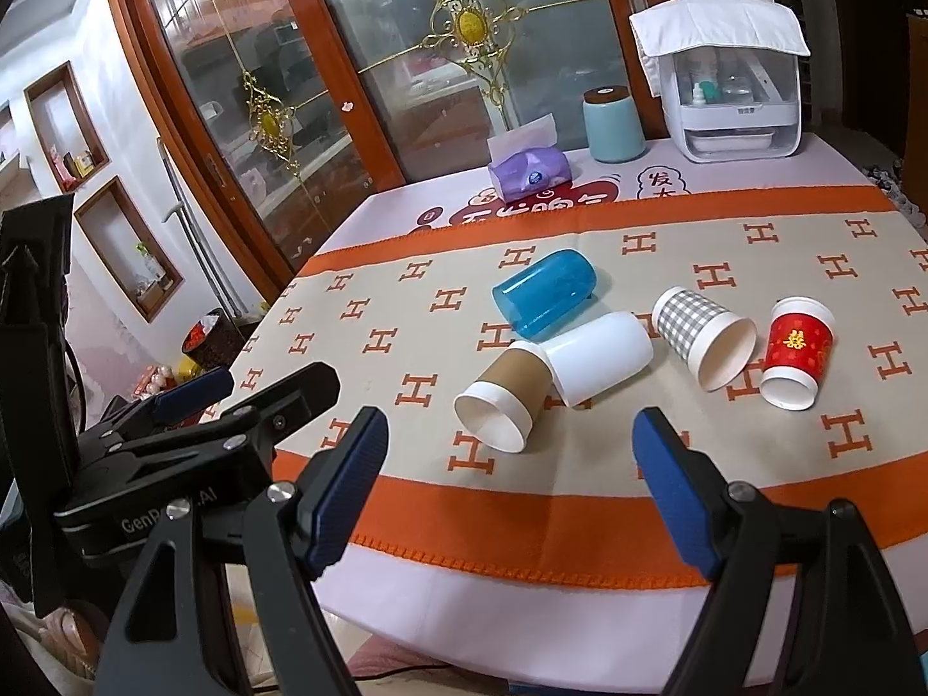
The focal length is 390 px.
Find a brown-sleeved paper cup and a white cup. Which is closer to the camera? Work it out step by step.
Brown-sleeved paper cup: pixel (500, 407), depth ≈ 29.8 cm
White cup: pixel (606, 350), depth ≈ 32.8 cm
Compare the depths: 29.8 < 32.8
Answer: brown-sleeved paper cup
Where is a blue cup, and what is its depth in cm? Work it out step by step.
Location: (546, 292)
Opposite edges: (531, 265), (564, 317)
Apparent size = √((564 − 531)² + (317 − 265)²) = 62 px
Physical size ≈ 6.7 cm
Depth = focal length × physical size / apparent size = 390 × 6.7 / 62 = 42.1 cm
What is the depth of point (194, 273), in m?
1.29
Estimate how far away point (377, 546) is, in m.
0.29
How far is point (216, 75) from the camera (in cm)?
82.0
